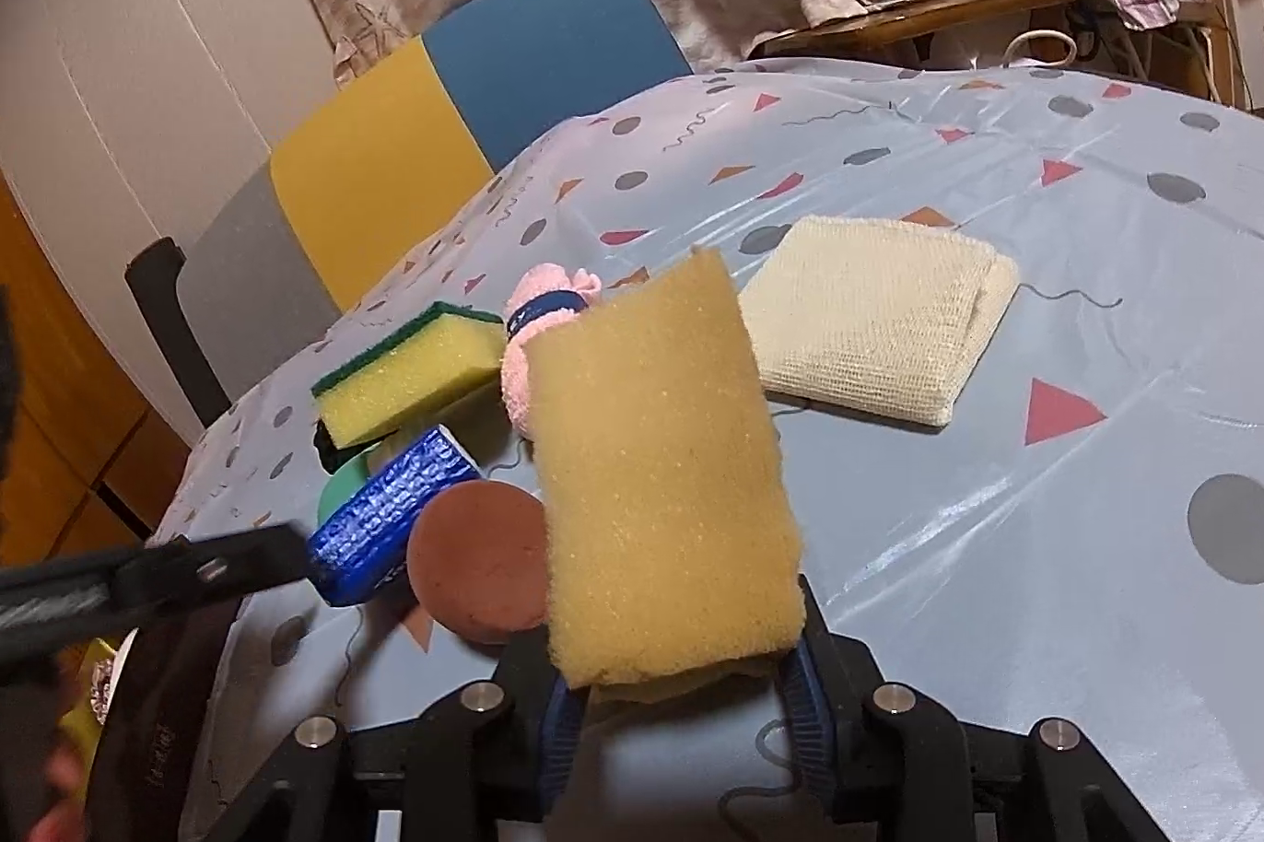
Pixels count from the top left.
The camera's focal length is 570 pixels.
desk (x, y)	(1151, 368)
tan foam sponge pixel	(662, 479)
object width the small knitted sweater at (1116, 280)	Not in this picture
